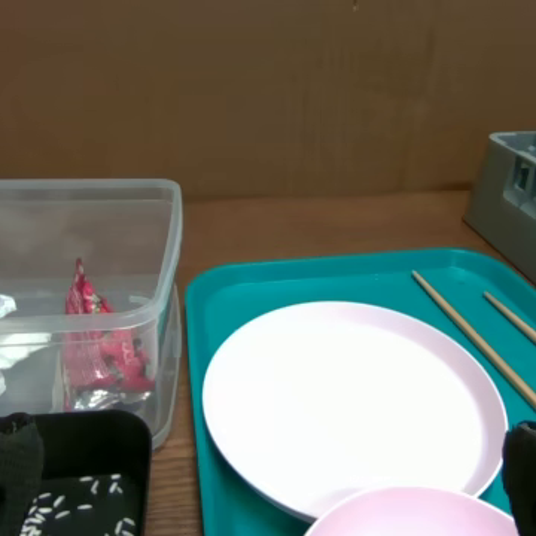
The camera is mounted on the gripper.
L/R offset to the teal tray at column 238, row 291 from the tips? left 0.032 m
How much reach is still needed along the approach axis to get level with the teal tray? approx. 0.306 m
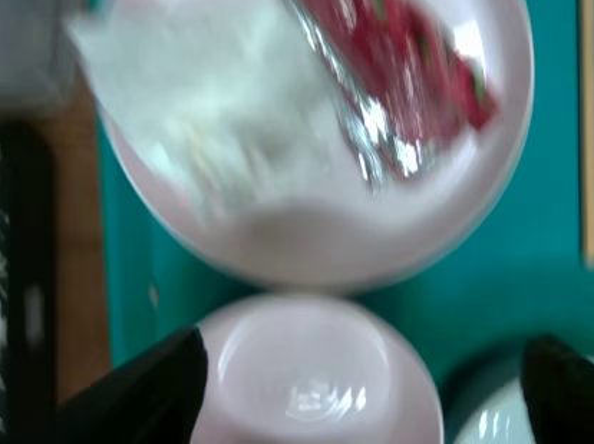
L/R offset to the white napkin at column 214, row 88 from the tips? left 0.066 m
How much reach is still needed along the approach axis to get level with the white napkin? approx. 0.132 m
